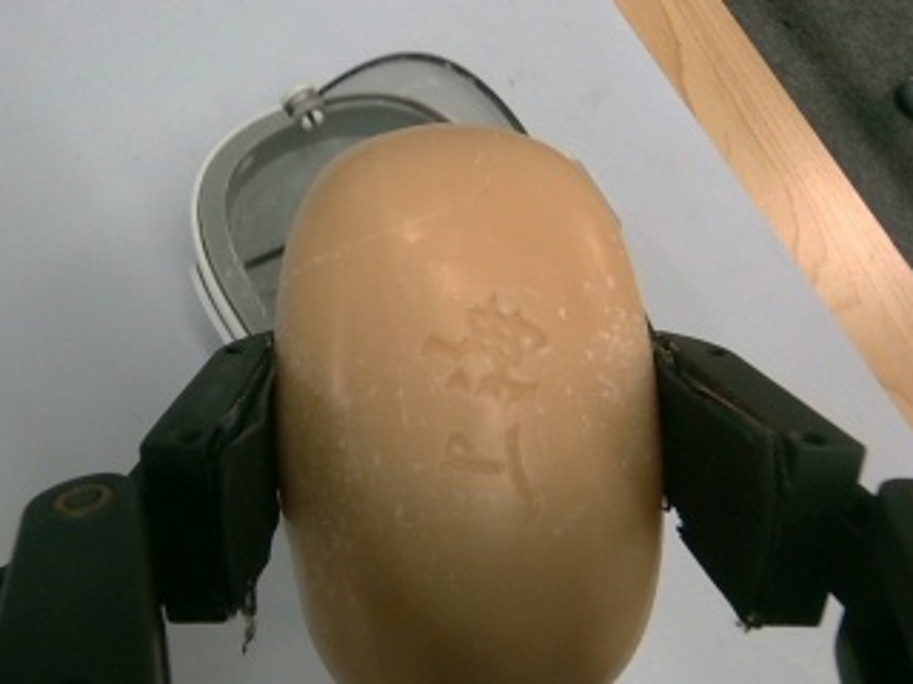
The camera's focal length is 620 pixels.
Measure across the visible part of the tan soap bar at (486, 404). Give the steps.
Physical size ≈ 5.2 cm
Edges: (278, 404), (654, 404)
Apparent size = 654 - 278 = 376 px
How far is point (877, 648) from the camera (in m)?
0.063
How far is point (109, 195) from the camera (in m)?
0.192
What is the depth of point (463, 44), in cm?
22.0
